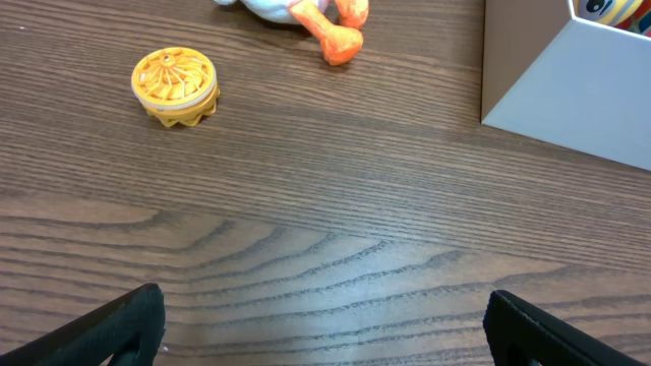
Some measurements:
Query: Identify the one closer to the camera: the surface at (566,343) or the surface at (605,171).
Result: The surface at (566,343).
Query: For this image, is the surface at (174,17) less than 20 cm away from the camera? Answer yes or no.
Result: No.
Query: Depth reading at the surface at (504,316)?
Result: Roughly 8.6 cm.
